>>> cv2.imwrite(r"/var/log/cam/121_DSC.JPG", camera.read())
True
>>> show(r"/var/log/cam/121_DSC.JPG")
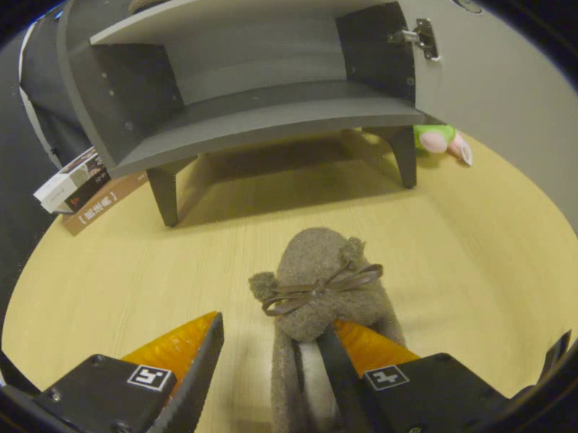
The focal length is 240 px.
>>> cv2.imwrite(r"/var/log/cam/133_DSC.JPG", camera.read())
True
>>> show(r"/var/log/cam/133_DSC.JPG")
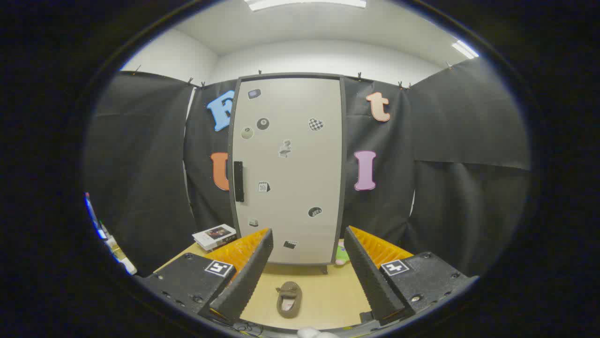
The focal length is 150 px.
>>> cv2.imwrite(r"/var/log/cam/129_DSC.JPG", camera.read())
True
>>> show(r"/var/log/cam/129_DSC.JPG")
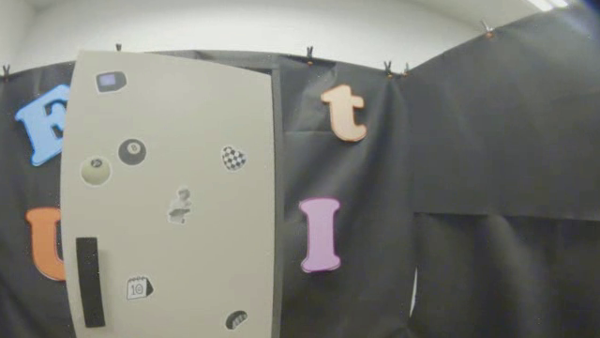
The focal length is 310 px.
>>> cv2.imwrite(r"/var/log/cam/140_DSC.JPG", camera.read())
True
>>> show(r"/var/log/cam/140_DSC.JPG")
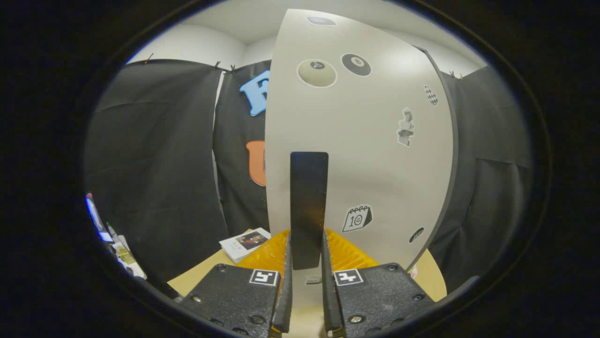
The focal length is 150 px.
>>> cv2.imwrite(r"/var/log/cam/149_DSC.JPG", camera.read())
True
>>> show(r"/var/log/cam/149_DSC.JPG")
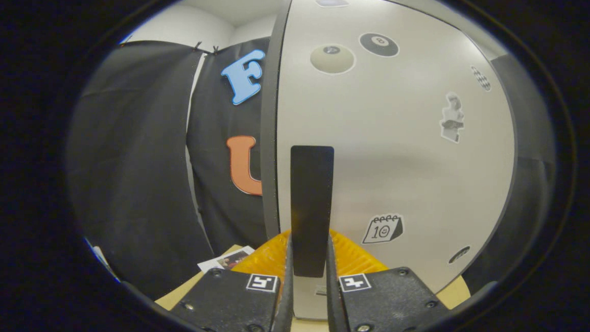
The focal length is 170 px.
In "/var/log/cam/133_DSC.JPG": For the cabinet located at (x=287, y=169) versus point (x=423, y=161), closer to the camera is the cabinet located at (x=287, y=169).
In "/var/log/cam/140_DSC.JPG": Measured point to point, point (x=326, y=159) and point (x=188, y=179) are 106.7 cm apart.
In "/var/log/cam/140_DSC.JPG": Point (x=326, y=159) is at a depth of 12.3 cm.
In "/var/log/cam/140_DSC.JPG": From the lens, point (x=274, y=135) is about 14.7 cm away.
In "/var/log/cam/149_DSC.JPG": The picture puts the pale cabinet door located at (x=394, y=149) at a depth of 13.8 cm.
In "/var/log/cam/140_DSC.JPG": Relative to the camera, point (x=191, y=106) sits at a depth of 75.1 cm.
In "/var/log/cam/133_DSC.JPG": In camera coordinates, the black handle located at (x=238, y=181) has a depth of 47.4 cm.
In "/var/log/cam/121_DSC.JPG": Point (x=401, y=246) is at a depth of 23.2 cm.
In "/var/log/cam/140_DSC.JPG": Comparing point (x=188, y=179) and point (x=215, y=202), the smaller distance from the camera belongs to point (x=188, y=179).
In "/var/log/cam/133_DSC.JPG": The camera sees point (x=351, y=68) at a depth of 112.3 cm.
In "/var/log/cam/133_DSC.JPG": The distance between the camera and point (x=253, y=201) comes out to 49.1 cm.
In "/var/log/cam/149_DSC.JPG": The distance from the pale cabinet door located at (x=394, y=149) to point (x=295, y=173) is 9.7 cm.
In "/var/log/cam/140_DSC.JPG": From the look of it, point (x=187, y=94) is 69.4 cm from the camera.
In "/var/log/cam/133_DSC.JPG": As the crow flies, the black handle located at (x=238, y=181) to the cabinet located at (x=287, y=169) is 17.0 cm.
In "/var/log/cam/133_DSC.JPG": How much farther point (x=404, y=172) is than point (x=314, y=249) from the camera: 52.0 cm.
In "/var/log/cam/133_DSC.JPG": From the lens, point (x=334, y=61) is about 112.5 cm away.
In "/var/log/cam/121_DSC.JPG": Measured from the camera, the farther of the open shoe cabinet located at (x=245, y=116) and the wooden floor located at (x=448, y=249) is the open shoe cabinet.
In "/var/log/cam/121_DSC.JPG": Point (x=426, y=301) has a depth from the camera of 17.0 cm.
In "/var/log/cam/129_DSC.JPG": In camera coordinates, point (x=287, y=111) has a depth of 125.3 cm.
